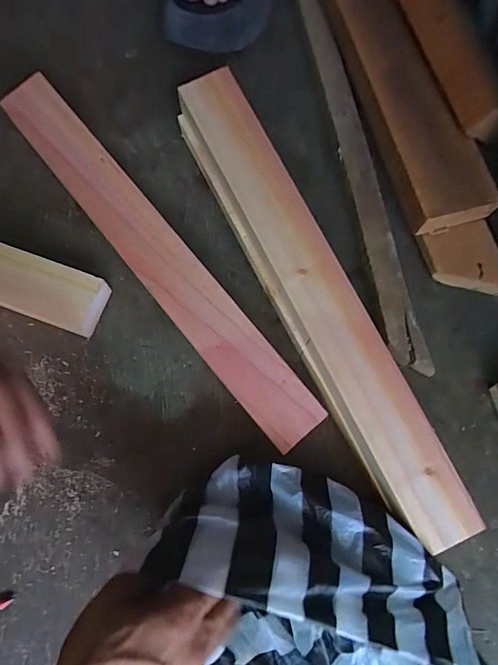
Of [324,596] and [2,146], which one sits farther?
[2,146]

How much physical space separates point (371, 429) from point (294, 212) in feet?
0.673

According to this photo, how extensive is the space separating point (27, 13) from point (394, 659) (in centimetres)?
76.8

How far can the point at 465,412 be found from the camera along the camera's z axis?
0.403 m

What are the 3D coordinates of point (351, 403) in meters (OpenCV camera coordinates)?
(0.091, 0.064, 0.354)

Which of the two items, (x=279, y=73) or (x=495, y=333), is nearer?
(x=495, y=333)

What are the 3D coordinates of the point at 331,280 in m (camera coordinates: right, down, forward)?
(0.073, -0.045, 0.365)

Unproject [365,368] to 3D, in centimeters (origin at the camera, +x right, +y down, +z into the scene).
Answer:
(10.1, 3.3, 34.8)

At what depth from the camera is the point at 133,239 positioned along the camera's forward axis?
422mm

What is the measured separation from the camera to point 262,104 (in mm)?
518

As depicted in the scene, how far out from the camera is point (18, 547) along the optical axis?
363 mm

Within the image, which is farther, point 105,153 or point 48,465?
point 105,153

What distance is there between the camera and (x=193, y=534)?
28.7cm

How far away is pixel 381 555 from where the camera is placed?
0.988 feet

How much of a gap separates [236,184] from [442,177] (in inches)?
8.12

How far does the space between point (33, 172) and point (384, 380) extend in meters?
0.436

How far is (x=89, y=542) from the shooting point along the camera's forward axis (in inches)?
14.37

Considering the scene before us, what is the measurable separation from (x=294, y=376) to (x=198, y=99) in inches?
11.11

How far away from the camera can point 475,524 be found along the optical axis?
0.317 m

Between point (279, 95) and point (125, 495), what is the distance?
0.502 meters

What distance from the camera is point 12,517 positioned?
37.0cm

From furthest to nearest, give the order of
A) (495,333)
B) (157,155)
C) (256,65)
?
(256,65) → (157,155) → (495,333)

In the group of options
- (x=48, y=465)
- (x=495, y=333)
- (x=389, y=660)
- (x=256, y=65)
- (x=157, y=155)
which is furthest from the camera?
(x=256, y=65)
